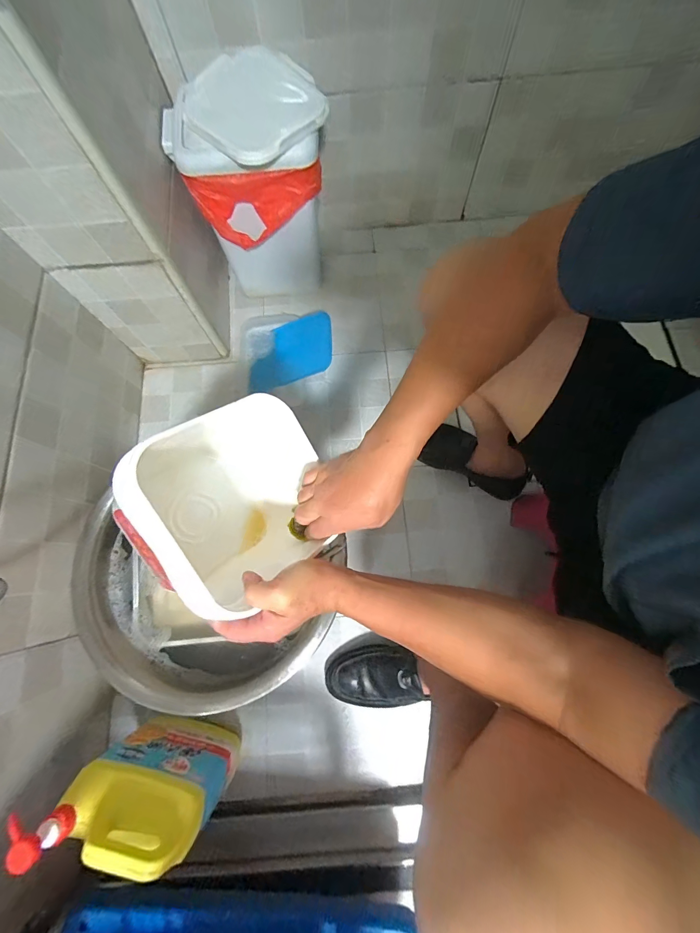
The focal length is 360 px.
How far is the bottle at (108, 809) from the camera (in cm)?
51.2
